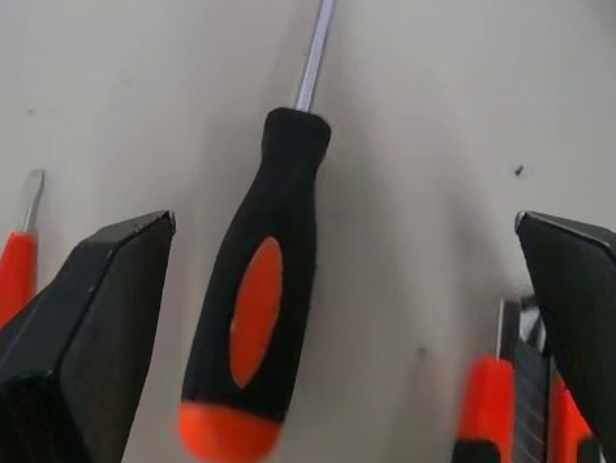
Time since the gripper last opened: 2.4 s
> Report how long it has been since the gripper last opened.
2.4 s
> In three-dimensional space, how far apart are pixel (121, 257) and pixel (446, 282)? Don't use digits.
Three inches
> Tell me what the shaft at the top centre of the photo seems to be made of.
It seems to be made of metal.
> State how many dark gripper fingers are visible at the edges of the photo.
Two gripper fingers are visible.
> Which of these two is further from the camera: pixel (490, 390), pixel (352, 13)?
Pixel (352, 13)
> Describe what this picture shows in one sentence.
A screwdriver with a black and orange handle lies on a pale surface between two dark gripper fingers, with other red-orange tools partly visible at the sides.
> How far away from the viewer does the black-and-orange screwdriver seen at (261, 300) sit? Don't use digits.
Four inches
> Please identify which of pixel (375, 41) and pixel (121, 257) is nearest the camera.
Pixel (121, 257)
